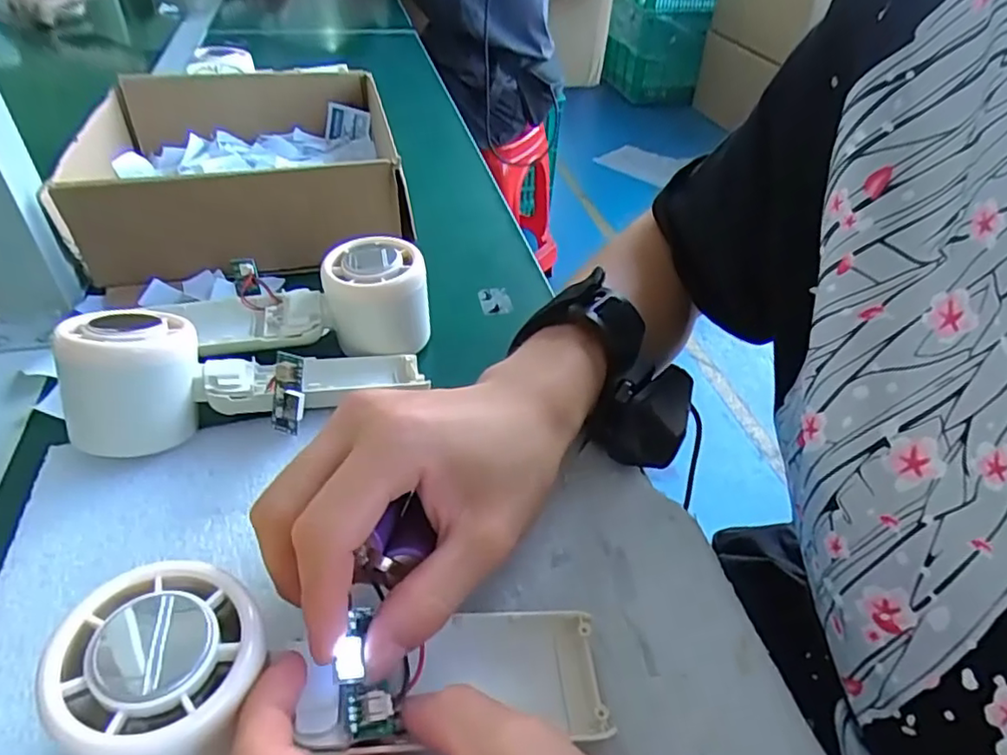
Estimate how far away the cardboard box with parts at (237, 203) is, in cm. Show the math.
Edges: (40, 199), (401, 165)
Real size ≈ 27.8 cm
Apparent size = √((401 − 40)² + (199 − 165)²) = 363 px
Focal length ≈ 630 px
Depth = focal length × real size ÷ apparent size = 630 × 27.8 ÷ 363 = 48.2 cm
